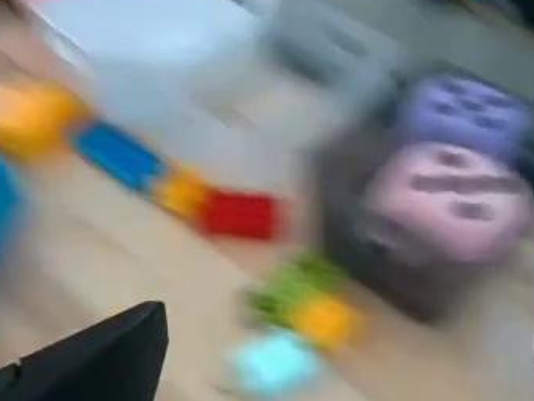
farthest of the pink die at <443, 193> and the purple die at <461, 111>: the purple die
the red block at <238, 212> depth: 15.0 in
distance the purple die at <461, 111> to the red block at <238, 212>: 7.1 in
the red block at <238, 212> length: 2.2 in
